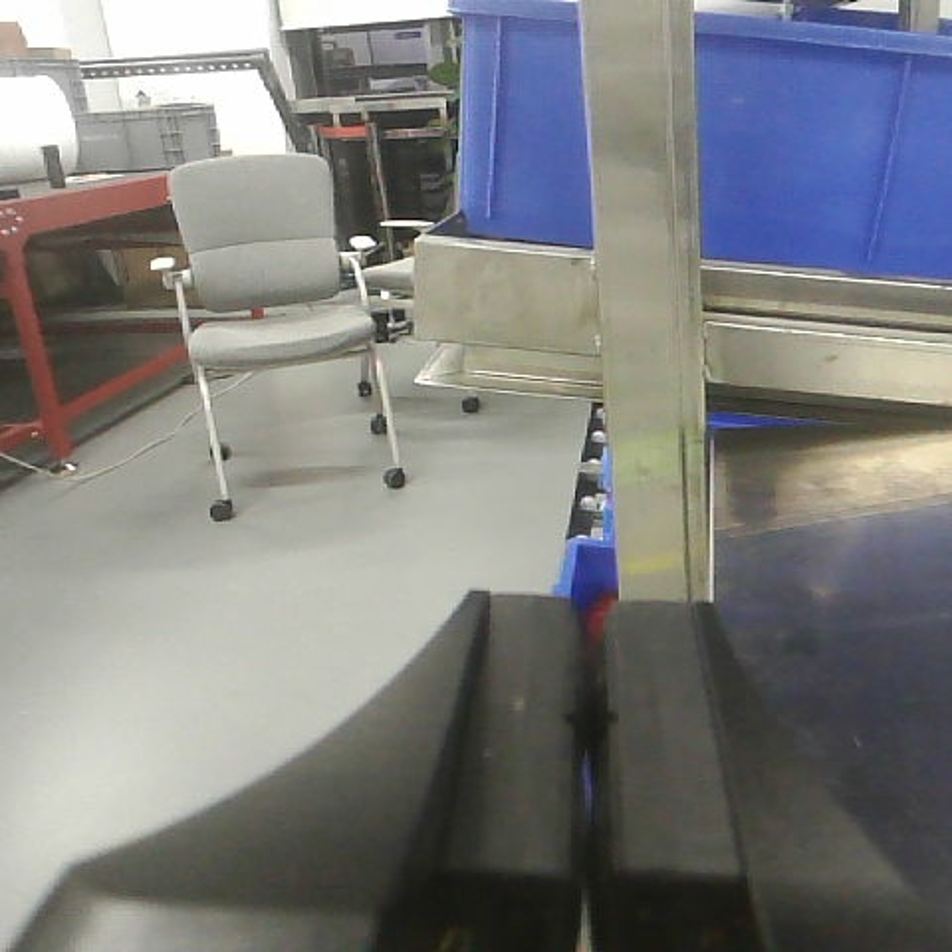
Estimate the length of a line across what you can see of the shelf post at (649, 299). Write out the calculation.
True size ≈ 6.2 cm
Edges: (599, 301), (700, 298)
Size in pixels = sqrt((700 - 599)^2 + (301 - 298)^2) = 101 px
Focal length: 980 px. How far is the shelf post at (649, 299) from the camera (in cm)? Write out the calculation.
Distance = focal length * true size / size in pixels = 980 * 6.2 / 101 = 60.2 cm
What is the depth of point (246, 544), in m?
2.281
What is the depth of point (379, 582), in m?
2.044
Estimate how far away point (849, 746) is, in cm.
33.8
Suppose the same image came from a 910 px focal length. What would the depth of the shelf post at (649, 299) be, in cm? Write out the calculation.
Distance = focal length * true size / size in pixels = 910 * 6.2 / 101 = 55.9 cm
